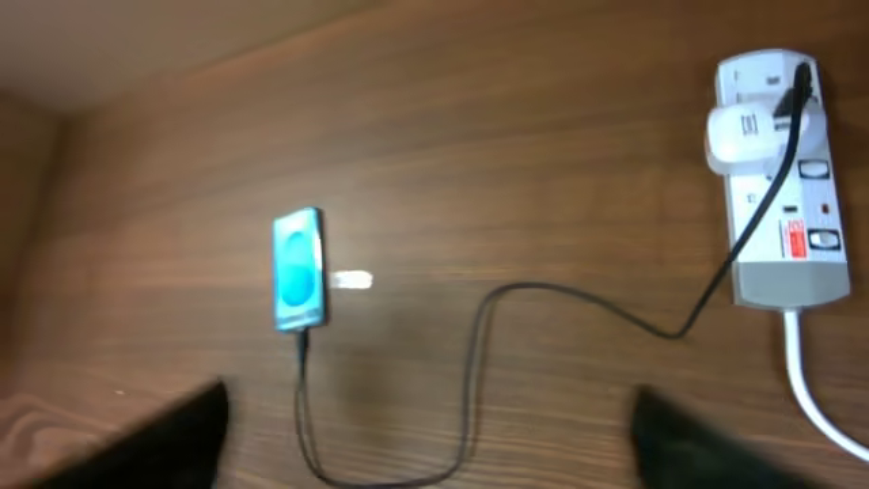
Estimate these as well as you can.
What distance is the socket located at 759,235 from the camera at? No need to be exact.
Maybe 33 cm.
Estimate the sideways and vertical offset of the white adapter located at 744,133 from the gripper's line of sight. No need to be exact.
Roughly 23 cm right and 1 cm up.
Give the straight-line distance between the red sticker located at 794,243 and the tool tip. No need to be exact.
34 cm, roughly.
Approach-axis distance from fingertips to the white adapter located at 744,133, please. No need to be exact.
25 cm ahead.
Is the socket located at 759,235 sitting left or right of the fingertips?
From what I can see, right.
